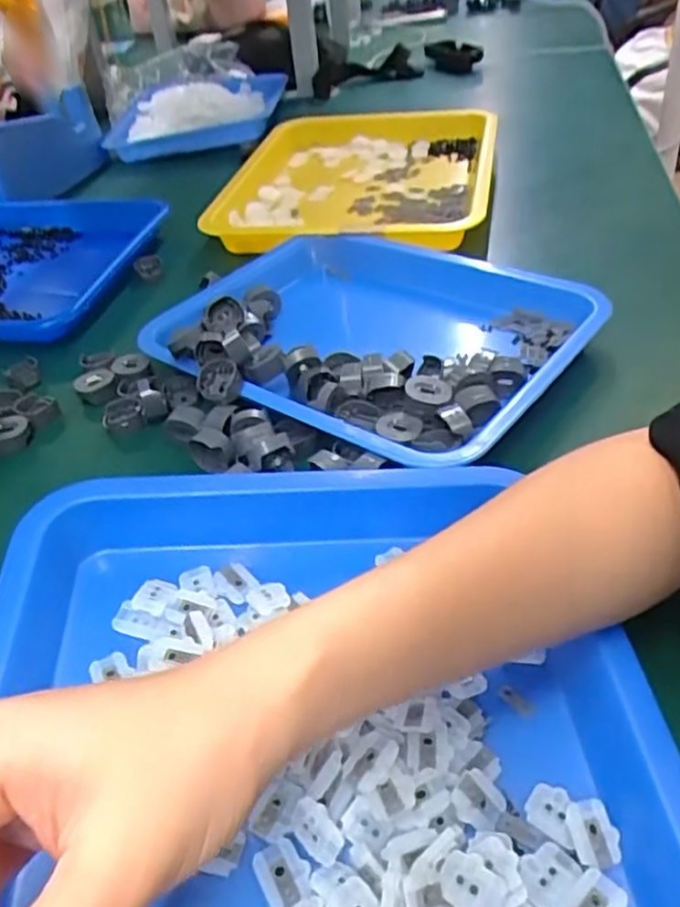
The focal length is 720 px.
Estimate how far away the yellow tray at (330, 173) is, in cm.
74.1
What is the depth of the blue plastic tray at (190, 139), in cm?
101.7
